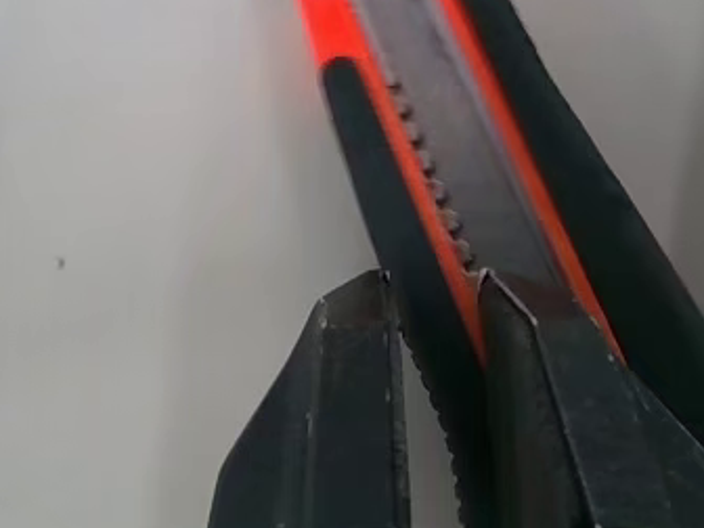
Operator: How far does the camera sit from the utility knife at (464, 172)? No need to be exact.
Robot: 108 millimeters
Operator: Is the separation between point (411, 174) and the camera under 40 millimeters?
Robot: nope
Operator: How far is point (59, 290) from where the picture was taken? No need to be exact.
Robot: 125 millimeters
Operator: Which has the larger distance to the camera, point (156, 371) or point (384, 451)?
Robot: point (156, 371)
